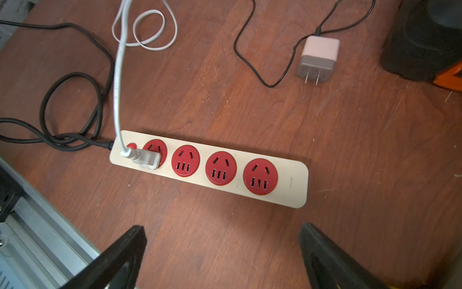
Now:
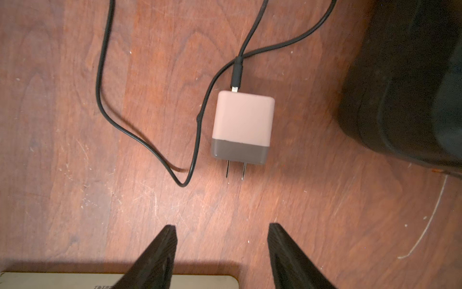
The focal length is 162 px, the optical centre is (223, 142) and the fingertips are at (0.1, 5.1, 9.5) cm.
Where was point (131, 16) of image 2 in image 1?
[260, 16]
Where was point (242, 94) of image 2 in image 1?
[320, 37]
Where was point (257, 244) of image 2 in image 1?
[320, 143]
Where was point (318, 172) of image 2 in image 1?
[369, 98]
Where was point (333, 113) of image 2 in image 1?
[378, 63]
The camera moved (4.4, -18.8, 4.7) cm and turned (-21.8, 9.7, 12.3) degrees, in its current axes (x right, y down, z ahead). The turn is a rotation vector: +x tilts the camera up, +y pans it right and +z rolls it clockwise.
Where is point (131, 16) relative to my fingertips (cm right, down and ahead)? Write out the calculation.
In image 1: (260, 16)
Lens distortion: small, but non-square pixels can throw off triangulation
Depth by eye ≈ 13.0 cm
Right of the camera ≈ -7.4 cm
Down from the camera ≈ -9.4 cm
From the fingertips = (right, down, depth) − fingertips = (-7.4, -9.4, 13.0) − (0.1, 5.1, 9.5) = (-7.5, -14.5, 3.5) cm
Between the fingers? no
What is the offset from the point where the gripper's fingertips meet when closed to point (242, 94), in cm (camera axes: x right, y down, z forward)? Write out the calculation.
In image 1: (320, 37)
Lens distortion: small, but non-square pixels can throw off triangulation
Depth by eye ≈ 11.2 cm
Right of the camera ≈ 1.3 cm
Down from the camera ≈ -3.1 cm
From the fingertips = (right, down, depth) − fingertips = (1.3, -3.1, 11.2) − (0.1, 5.1, 9.5) = (1.2, -8.2, 1.7) cm
Between the fingers? no
